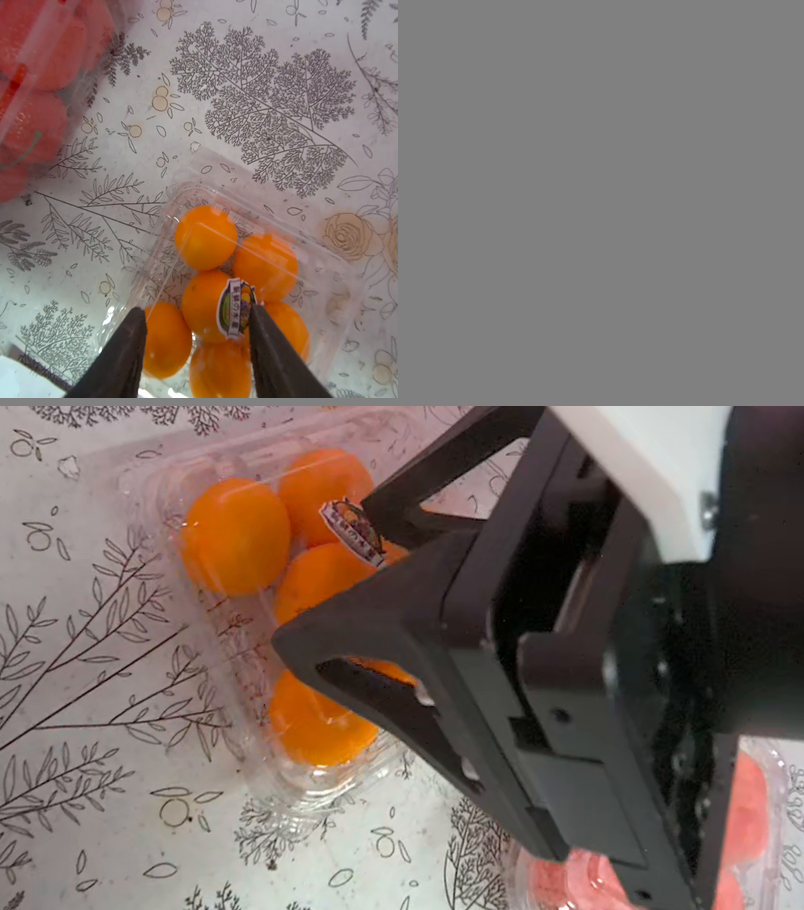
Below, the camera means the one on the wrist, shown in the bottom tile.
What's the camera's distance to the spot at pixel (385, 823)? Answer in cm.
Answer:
21.9 cm
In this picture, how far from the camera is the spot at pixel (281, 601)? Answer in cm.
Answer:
20.4 cm
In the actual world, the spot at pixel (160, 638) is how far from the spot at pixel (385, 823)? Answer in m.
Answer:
0.085 m
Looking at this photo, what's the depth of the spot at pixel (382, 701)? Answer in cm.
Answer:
15.6 cm
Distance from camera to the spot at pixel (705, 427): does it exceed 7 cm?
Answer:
yes
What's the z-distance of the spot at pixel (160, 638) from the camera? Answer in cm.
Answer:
20.5 cm
